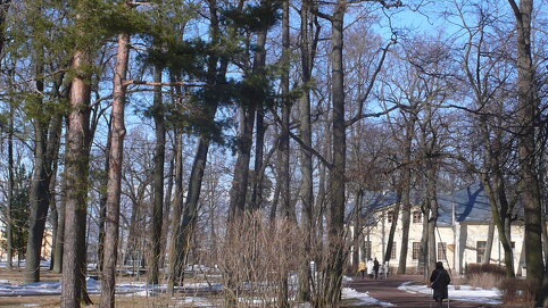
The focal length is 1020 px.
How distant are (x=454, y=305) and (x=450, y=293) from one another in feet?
25.3

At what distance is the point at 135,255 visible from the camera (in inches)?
827

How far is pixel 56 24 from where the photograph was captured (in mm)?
15833

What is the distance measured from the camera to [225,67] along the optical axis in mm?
18190

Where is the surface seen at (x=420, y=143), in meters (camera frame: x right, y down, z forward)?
(5.08, -0.36, 35.17)

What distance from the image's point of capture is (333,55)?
2586 centimetres

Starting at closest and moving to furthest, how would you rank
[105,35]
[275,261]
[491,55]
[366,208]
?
[275,261] < [105,35] < [491,55] < [366,208]

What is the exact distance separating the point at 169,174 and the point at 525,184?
24.0 meters

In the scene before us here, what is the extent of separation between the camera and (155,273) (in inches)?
807

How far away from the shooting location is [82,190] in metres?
16.6

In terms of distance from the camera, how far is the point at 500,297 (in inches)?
1280

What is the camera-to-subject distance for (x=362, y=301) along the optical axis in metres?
30.1

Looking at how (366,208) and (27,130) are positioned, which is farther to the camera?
(366,208)

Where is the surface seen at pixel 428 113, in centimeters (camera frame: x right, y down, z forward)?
(593, -158, 3887)

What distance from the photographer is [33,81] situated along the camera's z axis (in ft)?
54.5

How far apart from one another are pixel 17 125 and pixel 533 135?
48.2ft

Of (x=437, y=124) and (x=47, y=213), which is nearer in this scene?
(x=437, y=124)

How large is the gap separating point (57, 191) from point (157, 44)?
3845 millimetres

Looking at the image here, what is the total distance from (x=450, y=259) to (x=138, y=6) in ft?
173

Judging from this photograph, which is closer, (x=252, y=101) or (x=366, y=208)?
(x=252, y=101)

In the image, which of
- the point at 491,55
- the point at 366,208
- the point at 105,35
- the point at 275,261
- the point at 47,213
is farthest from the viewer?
the point at 366,208

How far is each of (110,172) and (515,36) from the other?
46.7 feet

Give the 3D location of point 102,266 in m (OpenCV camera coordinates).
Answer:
(-3.10, 2.04, 18.59)
